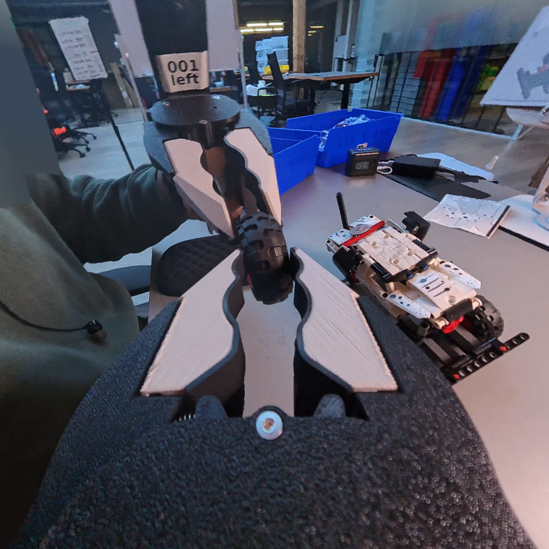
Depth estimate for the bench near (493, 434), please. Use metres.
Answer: 0.196m.
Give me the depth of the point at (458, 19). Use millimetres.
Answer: 3298mm.
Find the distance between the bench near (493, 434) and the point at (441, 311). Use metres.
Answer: 0.108m.
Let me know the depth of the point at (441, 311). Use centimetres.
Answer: 19.6cm.
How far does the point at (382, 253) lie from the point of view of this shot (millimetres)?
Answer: 241mm.
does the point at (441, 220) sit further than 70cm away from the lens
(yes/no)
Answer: No.
